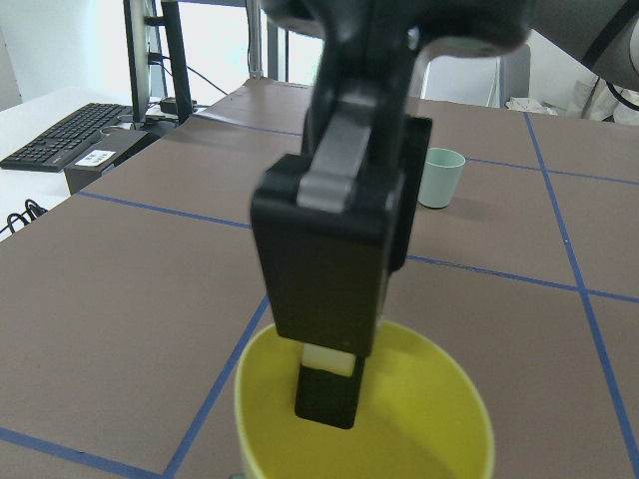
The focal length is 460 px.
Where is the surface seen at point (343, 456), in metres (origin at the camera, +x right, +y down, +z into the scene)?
(0.009, 0.077, 0.166)

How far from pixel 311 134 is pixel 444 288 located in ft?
1.78

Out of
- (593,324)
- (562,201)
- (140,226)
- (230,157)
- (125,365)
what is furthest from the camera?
(230,157)

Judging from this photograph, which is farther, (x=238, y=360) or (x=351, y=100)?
(x=238, y=360)

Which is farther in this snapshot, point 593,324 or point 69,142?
point 69,142

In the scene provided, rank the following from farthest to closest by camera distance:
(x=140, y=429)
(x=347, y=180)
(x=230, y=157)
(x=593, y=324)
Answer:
(x=230, y=157), (x=593, y=324), (x=140, y=429), (x=347, y=180)

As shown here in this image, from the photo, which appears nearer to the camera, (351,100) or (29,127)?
(351,100)

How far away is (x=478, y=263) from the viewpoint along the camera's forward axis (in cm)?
66.8

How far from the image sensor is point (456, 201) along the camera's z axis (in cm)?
82.4

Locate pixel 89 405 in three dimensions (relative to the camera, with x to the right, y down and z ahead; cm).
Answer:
(-21.9, 15.7, 44.1)

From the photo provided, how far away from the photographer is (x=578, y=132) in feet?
3.79

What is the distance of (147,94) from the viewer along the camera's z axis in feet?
3.43

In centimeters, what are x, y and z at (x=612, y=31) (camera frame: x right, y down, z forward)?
(22.0, -15.8, 34.6)

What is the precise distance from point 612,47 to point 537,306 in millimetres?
343

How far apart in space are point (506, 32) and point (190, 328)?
483 millimetres

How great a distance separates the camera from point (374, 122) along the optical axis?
108mm

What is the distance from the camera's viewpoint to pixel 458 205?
81.0cm

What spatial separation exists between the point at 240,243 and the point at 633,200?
28.83 inches

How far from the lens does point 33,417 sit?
1.401 feet

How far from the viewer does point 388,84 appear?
0.360 feet

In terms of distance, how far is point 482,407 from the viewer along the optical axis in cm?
15.1

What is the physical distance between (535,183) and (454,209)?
22.4 cm

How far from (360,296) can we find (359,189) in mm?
30
